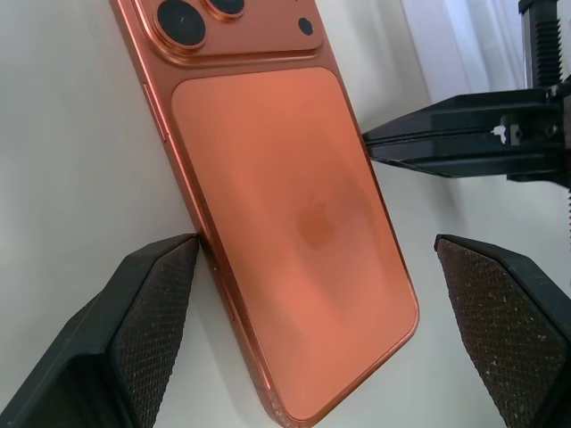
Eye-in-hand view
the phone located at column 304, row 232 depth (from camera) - 0.104 m
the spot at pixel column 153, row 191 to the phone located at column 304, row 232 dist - 0.043 m
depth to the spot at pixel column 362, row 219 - 0.119 m
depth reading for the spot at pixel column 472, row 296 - 0.082 m
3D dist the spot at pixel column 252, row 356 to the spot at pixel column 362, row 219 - 0.057 m
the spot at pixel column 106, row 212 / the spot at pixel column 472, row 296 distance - 0.090 m
